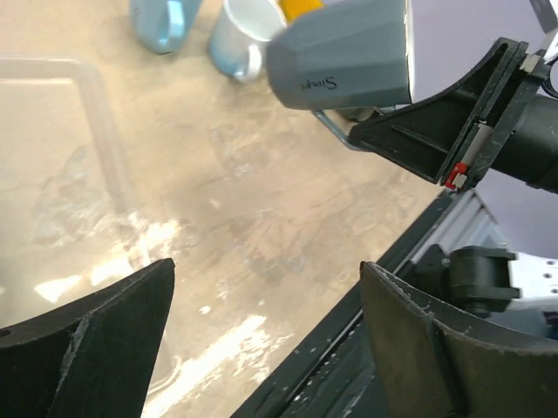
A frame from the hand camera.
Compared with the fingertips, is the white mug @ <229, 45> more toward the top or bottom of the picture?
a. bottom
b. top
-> b
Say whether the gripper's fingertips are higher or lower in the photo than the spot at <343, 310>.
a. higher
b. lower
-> a
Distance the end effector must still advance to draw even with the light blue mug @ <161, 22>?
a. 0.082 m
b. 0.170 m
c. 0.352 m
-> c
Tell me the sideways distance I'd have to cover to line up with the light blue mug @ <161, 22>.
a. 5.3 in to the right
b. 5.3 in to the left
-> b
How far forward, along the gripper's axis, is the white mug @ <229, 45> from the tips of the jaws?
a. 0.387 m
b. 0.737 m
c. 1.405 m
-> a
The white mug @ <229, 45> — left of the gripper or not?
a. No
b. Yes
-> b
